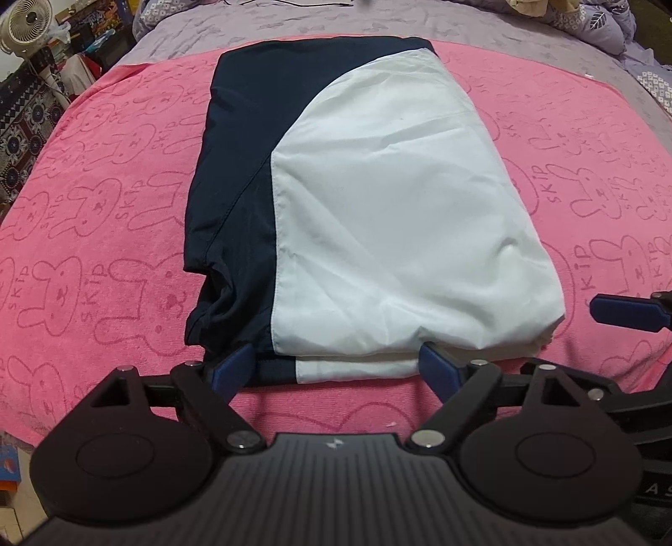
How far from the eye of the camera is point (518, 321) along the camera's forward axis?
133mm

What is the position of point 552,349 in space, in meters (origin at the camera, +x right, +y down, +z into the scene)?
(0.144, 0.053, 0.171)

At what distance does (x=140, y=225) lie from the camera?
0.744 ft

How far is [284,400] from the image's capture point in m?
0.16

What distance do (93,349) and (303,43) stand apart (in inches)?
11.89

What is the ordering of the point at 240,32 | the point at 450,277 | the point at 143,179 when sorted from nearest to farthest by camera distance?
the point at 450,277
the point at 143,179
the point at 240,32

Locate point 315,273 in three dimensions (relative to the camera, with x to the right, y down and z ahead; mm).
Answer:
(-12, 1, 164)

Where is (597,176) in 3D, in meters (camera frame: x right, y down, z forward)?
(0.297, -0.109, 0.256)

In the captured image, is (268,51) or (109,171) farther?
(109,171)

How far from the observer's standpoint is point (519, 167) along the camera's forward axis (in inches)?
9.84

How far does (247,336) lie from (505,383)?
0.12 metres

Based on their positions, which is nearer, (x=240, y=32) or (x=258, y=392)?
(x=258, y=392)

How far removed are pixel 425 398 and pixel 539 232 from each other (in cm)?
15.7

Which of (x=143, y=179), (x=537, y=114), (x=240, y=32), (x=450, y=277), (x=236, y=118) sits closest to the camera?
(x=450, y=277)

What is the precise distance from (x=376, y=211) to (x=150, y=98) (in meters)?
0.42

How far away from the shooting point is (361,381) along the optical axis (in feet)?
0.54

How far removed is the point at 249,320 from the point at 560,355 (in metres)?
0.20

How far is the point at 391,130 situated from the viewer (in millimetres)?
175

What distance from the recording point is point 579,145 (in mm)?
287

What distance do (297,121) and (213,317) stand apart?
0.13 m

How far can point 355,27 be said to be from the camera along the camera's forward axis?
46.2 centimetres

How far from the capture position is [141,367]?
0.17 metres
